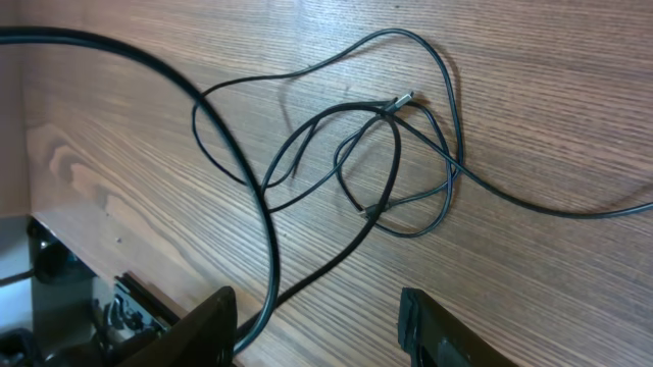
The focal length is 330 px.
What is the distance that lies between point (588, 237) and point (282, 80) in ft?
0.877

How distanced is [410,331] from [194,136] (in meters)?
0.365

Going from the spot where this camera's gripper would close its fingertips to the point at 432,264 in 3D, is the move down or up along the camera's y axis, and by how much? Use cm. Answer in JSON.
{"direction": "down", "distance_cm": 3.0}

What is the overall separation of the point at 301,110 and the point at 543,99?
0.189 m

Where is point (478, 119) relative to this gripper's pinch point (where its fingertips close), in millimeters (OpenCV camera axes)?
(108, -79, 135)

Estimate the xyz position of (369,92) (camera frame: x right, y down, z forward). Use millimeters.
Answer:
(38, -74, 269)

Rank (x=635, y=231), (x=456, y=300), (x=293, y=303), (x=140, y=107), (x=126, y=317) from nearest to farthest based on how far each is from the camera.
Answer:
(x=635, y=231), (x=456, y=300), (x=293, y=303), (x=140, y=107), (x=126, y=317)

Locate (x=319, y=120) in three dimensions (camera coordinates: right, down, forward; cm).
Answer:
(-0.3, -5.6, 29.8)

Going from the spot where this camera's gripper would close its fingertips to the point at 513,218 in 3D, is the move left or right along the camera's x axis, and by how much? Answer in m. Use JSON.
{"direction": "right", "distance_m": 0.132}

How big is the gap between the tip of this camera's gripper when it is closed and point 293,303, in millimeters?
272

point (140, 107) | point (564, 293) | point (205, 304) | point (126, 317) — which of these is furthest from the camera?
point (126, 317)

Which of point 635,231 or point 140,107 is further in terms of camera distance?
point 140,107

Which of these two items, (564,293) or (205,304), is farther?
(564,293)

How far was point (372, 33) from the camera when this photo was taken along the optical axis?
0.855ft

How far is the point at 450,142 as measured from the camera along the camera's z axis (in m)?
0.242

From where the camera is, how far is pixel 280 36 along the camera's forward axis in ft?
1.011

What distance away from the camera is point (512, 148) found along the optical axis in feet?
0.725

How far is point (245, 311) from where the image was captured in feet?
1.288

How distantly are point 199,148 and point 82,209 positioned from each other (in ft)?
1.194

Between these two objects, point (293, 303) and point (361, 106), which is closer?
point (361, 106)

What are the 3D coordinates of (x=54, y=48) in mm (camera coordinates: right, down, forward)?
(-458, -230, 559)

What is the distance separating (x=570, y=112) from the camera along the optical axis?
0.202 m

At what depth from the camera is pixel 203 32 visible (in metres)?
0.361

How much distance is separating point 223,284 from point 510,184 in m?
0.334

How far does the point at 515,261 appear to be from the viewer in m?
0.230

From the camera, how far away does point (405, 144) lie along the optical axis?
260 millimetres

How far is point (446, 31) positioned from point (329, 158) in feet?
0.445
